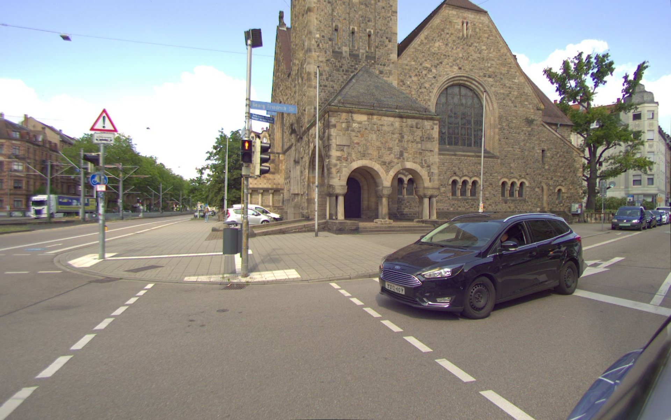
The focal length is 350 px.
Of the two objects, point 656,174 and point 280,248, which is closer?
point 280,248

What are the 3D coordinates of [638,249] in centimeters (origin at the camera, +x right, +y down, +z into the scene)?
(1172, 158, 1323)

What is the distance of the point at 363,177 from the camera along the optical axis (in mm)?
25900

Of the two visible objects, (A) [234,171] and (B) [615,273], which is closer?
(B) [615,273]

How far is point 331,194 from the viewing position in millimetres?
19136

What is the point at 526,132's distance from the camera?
105 feet

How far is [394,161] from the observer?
2019 centimetres

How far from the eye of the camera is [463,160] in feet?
98.4

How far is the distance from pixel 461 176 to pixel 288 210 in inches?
591

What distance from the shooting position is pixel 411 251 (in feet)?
19.3

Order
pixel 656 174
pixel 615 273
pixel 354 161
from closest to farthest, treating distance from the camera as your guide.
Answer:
pixel 615 273
pixel 354 161
pixel 656 174

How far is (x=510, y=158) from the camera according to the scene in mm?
31420

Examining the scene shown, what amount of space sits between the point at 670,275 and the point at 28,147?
101 metres

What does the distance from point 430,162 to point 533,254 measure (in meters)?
15.8

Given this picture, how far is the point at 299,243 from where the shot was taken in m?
13.9

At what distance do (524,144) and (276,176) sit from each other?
76.4 ft

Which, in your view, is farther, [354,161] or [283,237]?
[354,161]

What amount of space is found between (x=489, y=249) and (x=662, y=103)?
253 ft

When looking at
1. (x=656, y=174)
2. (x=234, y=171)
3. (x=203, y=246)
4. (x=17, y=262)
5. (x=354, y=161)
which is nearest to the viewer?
(x=17, y=262)

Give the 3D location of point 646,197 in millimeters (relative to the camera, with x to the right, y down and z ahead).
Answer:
(44626, -1110, 49161)

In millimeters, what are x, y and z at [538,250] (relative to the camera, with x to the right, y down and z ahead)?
(3415, 709, 5727)

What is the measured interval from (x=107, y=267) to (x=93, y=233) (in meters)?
14.8

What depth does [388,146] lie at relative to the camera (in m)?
20.1
